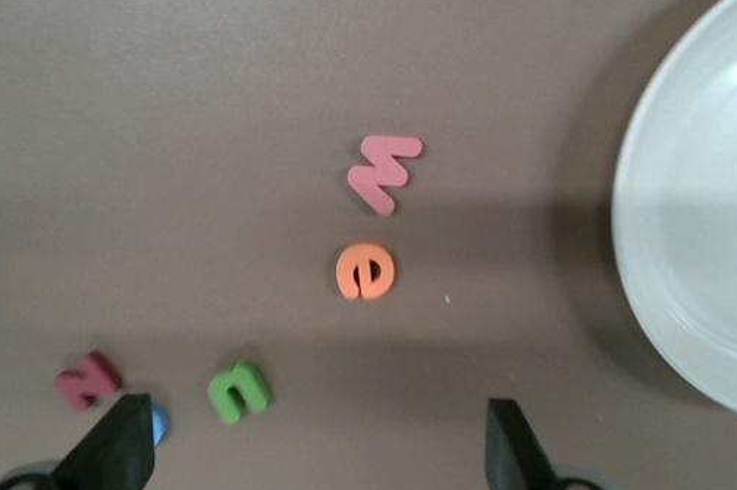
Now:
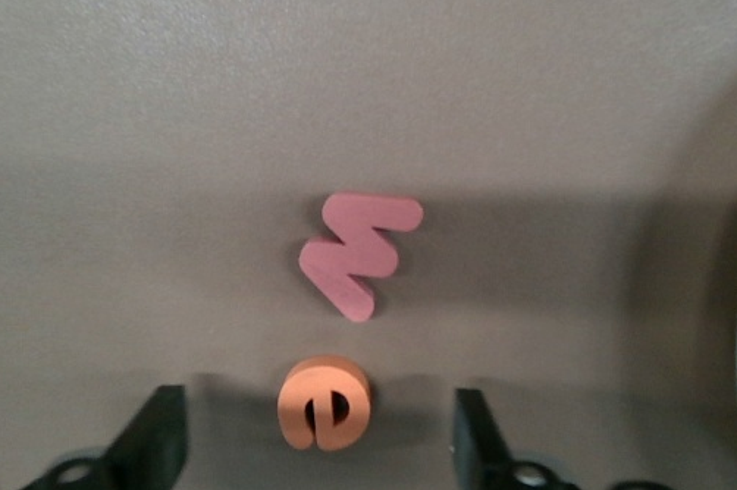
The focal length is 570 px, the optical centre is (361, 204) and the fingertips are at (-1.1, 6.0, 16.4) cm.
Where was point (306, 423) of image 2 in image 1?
[354, 281]
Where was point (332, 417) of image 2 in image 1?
[370, 277]
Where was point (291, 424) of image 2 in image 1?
[345, 282]
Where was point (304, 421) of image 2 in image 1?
[353, 280]
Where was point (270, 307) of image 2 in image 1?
[330, 210]
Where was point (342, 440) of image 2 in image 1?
[377, 291]
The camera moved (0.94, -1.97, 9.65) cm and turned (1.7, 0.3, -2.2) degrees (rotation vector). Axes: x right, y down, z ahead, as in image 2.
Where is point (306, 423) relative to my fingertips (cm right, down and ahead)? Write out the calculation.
Same point in image 1: (354, 281)
Lens distortion: small
With the camera's turn undone = (354, 281) rotated by (-1.7, -0.3, 2.2) degrees = (348, 298)
Shift in y = 298 - 423 = -125 px
Pixels from centre = 298 - 204 = 94 px
Depth = (focal length * move down - pixels from centre * move ahead) / shift = (570 * (-1.97) - 94 * 9.65) / (-125) = (-1122.9 - 907.1) / (-125) = -2030 / (-125) = 16.2 cm
Right of the camera = (x - centre x) * depth / focal length = (306 - 361) * 16.2 / 570 = -1.6 cm
Down from the camera = (y - centre y) * depth / focal length = (423 - 204) * 16.2 / 570 = 6.2 cm
Offset = (right, down, depth) - fingertips = (-1.6, 6.2, 16.2) - (-1.1, 6.0, 16.4) = (-0.5, 0.2, -0.2) cm
Would closing now pinch that exact spot? yes
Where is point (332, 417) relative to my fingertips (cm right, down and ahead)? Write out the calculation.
Same point in image 1: (370, 277)
Lens distortion: small
With the camera's turn undone = (370, 277) rotated by (-1.7, -0.3, 2.2) degrees = (364, 294)
Shift in y = 294 - 417 = -123 px
Pixels from centre = 294 - 204 = 90 px
Depth = (focal length * move down - pixels from centre * move ahead) / shift = (570 * (-1.97) - 90 * 9.65) / (-123) = (-1122.9 - 868.5) / (-123) = -1991.4 / (-123) = 16.2 cm
Right of the camera = (x - centre x) * depth / focal length = (332 - 361) * 16.2 / 570 = -0.8 cm
Down from the camera = (y - centre y) * depth / focal length = (417 - 204) * 16.2 / 570 = 6.1 cm
Offset = (right, down, depth) - fingertips = (-0.8, 6.1, 16.2) - (-1.1, 6.0, 16.4) = (0.3, 0.1, -0.2) cm
Would closing now pinch that exact spot? yes
